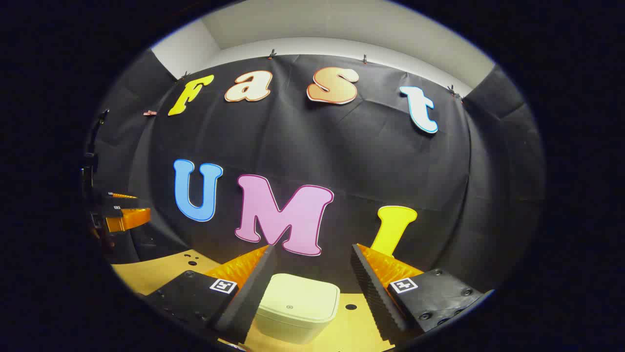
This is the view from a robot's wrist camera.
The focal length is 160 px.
depth of point x=332, y=205
Tell me briefly. Answer: It's 50.1 cm away.
Checking: how far is point x=250, y=193 from my camera right now? Tell me briefly. Answer: Looks like 52.7 cm.
Work out how far point x=302, y=70 is from the camera's viewpoint. Tell me briefly. Answer: 53.0 cm from the camera.
the depth at point x=432, y=197? Tell me briefly. Answer: The depth is 45.2 cm.
Please tell me the depth of point x=200, y=184 as seen from the camera. Tell me briefly. Answer: It's about 53.1 cm away.
what is distance of point x=287, y=261 to the camera
Tell me briefly. Answer: Its depth is about 54.0 cm.
